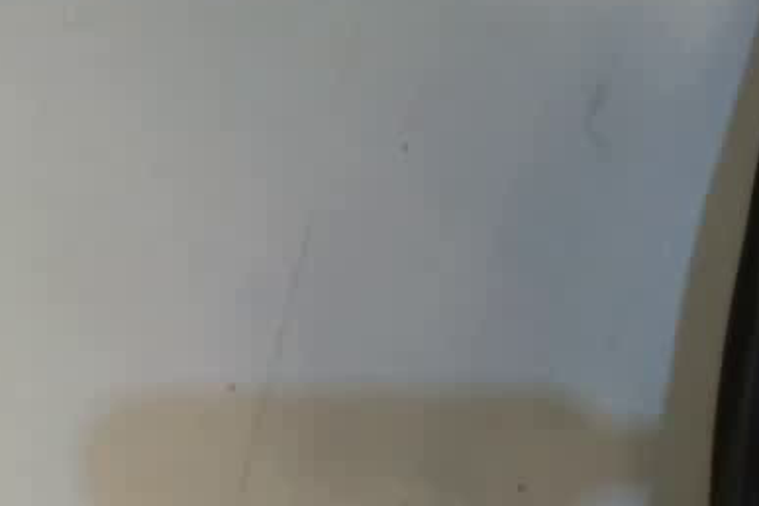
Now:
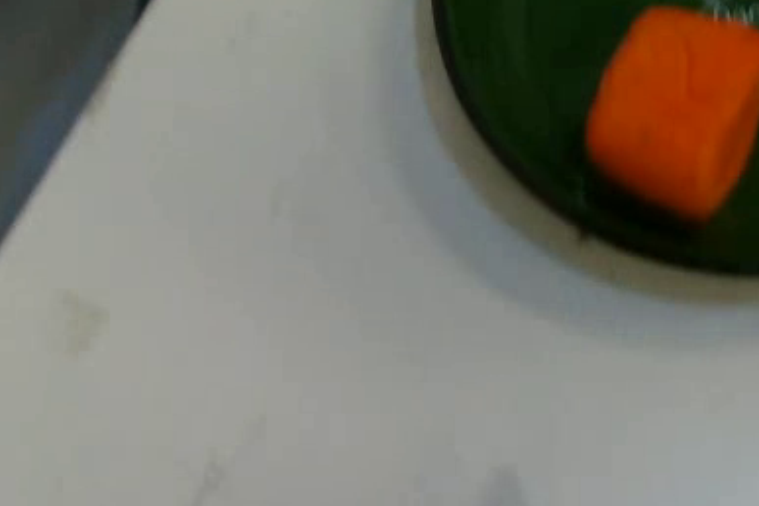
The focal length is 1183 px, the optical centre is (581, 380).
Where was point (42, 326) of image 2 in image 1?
out of view
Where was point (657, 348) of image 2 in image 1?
out of view
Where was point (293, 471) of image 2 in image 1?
out of view
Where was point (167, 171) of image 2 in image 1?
out of view
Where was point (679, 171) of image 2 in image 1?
out of view
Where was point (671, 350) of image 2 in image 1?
out of view
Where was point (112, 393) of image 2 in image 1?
out of view
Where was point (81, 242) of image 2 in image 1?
out of view
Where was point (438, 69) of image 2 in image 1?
out of view
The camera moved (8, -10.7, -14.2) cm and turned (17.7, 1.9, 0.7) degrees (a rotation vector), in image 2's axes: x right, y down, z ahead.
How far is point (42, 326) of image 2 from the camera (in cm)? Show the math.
Same point in image 1: out of view, so can't triangulate
Depth by eye ~ 41.4 cm
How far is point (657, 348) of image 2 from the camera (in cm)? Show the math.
Same point in image 1: out of view, so can't triangulate
Depth by eye ~ 41.5 cm
